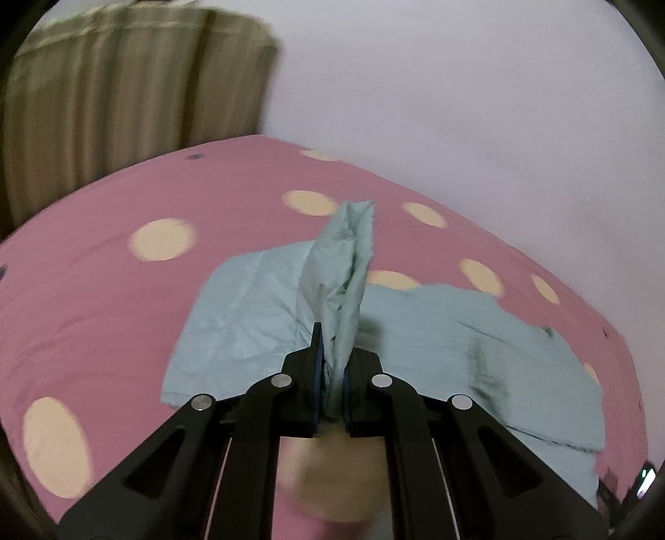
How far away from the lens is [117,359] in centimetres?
18.9

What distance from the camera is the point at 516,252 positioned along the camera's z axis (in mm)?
633

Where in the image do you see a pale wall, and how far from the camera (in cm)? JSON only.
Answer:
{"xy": [477, 104], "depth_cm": 51.5}

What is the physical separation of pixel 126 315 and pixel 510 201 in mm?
889

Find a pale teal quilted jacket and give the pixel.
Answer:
[456, 348]

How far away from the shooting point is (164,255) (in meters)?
0.32

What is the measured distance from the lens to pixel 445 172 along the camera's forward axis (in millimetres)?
666

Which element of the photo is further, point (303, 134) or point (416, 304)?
point (303, 134)

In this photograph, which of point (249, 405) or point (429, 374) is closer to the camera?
point (249, 405)

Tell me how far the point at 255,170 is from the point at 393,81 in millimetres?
483

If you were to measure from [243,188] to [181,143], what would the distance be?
336 millimetres

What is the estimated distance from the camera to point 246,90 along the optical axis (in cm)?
69.2

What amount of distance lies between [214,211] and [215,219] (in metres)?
0.03

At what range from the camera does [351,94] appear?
26.40 inches

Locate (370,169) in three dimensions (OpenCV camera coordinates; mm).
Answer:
(128, -323, 775)

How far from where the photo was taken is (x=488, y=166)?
0.59m

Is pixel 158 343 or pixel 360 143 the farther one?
pixel 360 143

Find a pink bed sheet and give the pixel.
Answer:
[103,300]

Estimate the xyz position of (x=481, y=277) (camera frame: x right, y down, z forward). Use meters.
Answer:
(0.321, 0.015, 0.479)

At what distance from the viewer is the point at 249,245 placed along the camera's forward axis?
380mm

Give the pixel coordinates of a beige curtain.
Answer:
(124,96)
